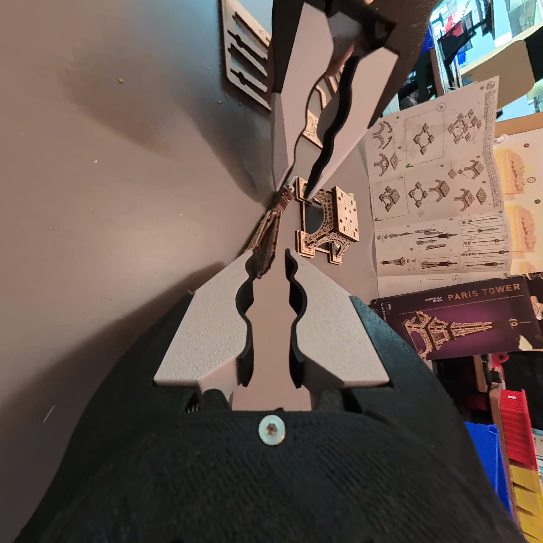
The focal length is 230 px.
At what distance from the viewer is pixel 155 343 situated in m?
0.073

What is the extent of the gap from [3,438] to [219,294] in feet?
0.316

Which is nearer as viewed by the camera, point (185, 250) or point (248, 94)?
point (185, 250)

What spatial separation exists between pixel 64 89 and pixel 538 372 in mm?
3040

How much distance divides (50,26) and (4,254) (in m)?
0.116

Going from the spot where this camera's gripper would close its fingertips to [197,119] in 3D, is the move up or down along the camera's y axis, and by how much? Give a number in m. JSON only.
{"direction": "up", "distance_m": 0.097}

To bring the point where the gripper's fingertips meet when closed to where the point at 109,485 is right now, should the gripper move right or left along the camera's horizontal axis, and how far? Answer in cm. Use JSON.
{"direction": "left", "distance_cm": 3.0}

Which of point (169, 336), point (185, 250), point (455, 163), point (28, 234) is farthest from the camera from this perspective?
point (455, 163)

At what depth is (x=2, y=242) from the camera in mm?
93

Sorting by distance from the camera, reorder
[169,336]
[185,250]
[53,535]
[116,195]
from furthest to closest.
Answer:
1. [185,250]
2. [116,195]
3. [169,336]
4. [53,535]

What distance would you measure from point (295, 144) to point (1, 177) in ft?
0.508

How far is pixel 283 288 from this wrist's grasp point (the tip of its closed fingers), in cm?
6.4

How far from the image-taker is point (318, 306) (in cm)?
8.9

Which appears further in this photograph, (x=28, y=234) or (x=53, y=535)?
(x=28, y=234)

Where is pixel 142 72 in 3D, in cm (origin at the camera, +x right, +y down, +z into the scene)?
(-8.0, -12.4, 14.2)

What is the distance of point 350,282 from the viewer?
0.990 ft

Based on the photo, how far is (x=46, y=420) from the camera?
9.4 cm

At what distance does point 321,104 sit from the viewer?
1.004 feet

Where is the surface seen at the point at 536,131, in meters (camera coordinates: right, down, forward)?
(0.390, -0.206, 0.335)

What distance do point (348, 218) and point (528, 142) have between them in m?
0.342

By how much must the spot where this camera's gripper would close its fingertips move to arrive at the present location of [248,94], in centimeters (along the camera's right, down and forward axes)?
(-2.0, -14.4, 5.2)

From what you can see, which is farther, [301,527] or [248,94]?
[248,94]

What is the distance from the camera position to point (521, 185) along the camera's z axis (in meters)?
0.333

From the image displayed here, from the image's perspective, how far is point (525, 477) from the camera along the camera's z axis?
1.151 m

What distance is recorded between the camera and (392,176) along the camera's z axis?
0.379 metres

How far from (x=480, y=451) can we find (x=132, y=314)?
1.676 feet

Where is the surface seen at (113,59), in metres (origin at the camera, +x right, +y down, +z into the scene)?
(-0.091, -0.122, 0.131)
